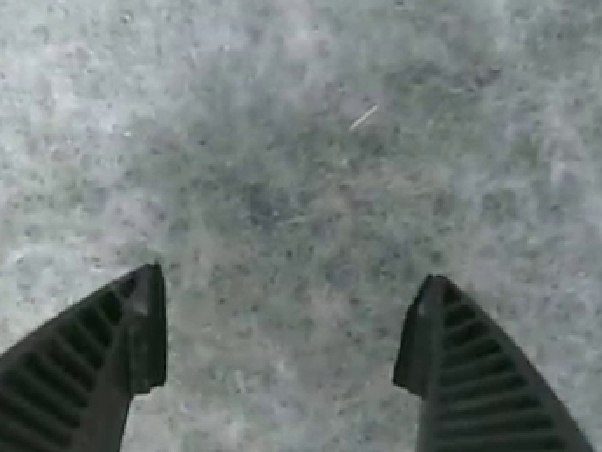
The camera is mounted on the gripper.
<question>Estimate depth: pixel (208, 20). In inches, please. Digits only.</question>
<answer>5.1</answer>
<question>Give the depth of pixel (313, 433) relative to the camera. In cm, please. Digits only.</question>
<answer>13.8</answer>
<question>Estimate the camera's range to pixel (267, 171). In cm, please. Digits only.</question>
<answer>13.2</answer>
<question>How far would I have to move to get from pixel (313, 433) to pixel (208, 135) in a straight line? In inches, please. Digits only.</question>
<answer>2.1</answer>
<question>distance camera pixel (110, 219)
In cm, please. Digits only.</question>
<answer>13.2</answer>
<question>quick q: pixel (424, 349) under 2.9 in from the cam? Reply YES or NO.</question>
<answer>NO</answer>
